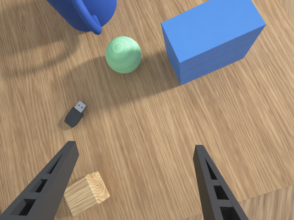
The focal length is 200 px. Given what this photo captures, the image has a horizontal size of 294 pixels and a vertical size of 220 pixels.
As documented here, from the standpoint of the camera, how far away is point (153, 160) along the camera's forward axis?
230 mm

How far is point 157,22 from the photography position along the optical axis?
0.260m

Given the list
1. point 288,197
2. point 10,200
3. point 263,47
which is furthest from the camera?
point 10,200

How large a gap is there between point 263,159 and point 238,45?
0.397 ft

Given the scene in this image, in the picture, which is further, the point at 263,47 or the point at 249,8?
the point at 263,47

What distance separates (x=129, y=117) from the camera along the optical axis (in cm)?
24.5

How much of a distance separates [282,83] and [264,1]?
0.103 m

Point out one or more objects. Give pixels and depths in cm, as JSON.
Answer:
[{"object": "block", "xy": [85, 193], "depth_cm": 20.6}, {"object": "ball", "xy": [123, 55], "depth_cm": 21.6}, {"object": "plug", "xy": [75, 114], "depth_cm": 25.1}]

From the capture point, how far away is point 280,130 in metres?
0.211

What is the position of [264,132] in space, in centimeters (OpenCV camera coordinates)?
(12.7, 2.4, 21.3)

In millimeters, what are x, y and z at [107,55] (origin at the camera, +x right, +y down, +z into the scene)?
(-45, -62, 224)

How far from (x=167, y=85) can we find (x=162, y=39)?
6.1 cm

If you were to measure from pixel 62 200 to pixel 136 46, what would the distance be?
20.8cm

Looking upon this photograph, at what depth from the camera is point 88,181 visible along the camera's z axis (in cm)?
20.8

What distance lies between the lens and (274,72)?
0.222m

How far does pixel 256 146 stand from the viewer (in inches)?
8.36

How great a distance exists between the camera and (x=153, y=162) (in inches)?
9.05

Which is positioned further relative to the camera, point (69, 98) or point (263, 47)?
point (69, 98)
